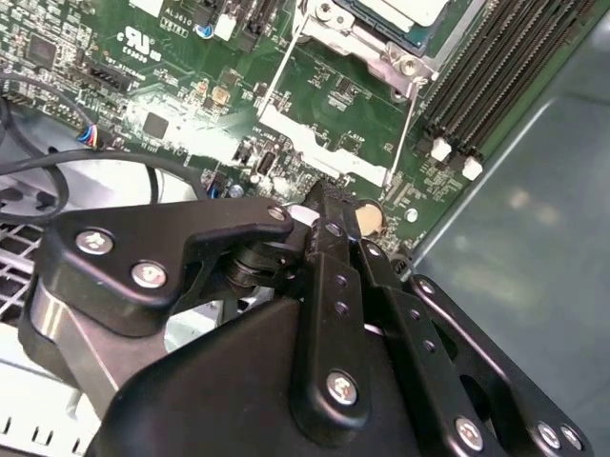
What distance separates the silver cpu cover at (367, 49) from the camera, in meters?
0.173 m
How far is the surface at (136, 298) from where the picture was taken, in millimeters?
63 mm
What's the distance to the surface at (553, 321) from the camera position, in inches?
5.3 in
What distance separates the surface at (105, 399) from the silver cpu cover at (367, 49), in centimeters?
16.8 cm
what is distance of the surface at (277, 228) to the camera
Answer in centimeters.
10.9 cm
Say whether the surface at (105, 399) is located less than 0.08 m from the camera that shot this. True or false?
True
